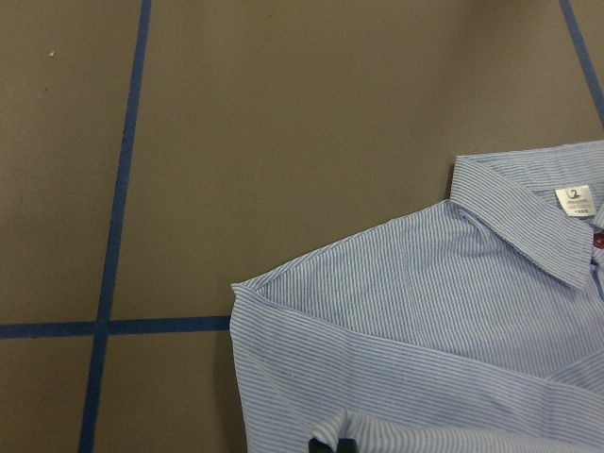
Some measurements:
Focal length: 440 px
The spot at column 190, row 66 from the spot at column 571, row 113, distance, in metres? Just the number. 0.307
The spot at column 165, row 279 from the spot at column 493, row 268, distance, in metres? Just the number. 0.221
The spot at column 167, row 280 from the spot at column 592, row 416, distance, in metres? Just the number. 0.276
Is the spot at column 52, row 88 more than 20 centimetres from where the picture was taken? yes
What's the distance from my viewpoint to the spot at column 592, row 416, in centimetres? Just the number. 25.7
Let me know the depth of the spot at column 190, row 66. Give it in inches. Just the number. 14.5
